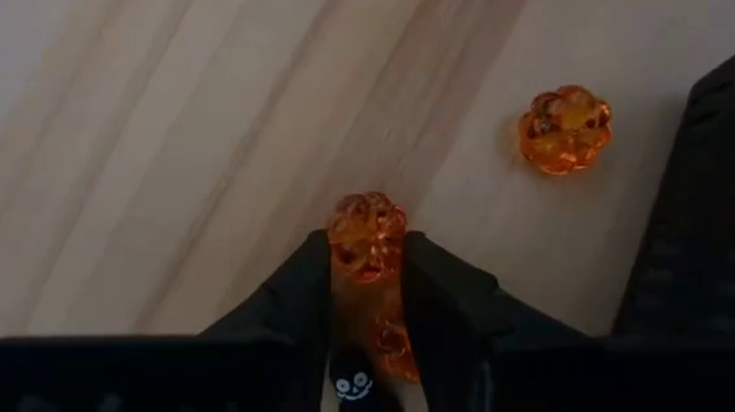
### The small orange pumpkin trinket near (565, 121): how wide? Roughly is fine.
2 cm

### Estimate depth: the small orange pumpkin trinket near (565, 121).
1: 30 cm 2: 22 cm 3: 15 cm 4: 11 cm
4: 11 cm

